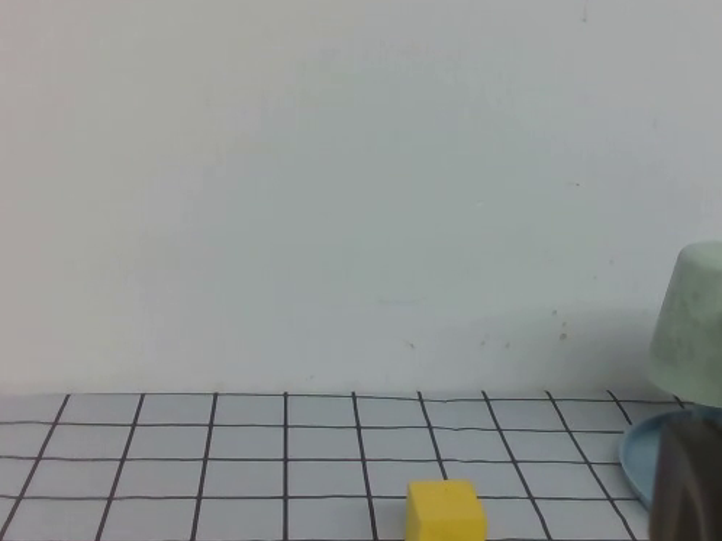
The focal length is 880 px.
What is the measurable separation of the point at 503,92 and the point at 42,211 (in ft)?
1.018

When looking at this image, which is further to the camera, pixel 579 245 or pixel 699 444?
pixel 579 245

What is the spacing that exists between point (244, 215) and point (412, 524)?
0.784ft

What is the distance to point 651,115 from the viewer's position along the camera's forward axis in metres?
0.595

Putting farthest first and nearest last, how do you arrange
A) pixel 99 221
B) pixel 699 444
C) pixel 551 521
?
pixel 99 221
pixel 551 521
pixel 699 444

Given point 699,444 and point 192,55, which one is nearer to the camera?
point 699,444

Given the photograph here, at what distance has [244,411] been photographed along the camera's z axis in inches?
24.02

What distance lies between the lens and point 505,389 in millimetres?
658

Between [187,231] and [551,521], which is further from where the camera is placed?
[187,231]

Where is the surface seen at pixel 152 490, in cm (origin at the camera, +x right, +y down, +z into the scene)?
(-11.9, 12.6, 51.5)

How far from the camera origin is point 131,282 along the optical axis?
1.977 ft

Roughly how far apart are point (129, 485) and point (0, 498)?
6.8 cm

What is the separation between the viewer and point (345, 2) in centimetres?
55.2

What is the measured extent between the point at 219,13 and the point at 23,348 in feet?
0.860

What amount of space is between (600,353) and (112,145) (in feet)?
1.233

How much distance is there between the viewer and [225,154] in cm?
57.8

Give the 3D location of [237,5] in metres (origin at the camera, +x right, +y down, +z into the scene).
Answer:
(-0.076, -0.164, 0.547)

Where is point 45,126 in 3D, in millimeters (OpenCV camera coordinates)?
(-197, -90, 562)

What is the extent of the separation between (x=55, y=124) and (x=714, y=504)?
0.538m

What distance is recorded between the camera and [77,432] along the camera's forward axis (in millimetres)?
571

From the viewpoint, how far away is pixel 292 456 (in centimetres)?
55.7

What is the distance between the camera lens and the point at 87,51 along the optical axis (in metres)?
0.549

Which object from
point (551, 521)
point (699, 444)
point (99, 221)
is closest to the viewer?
point (699, 444)
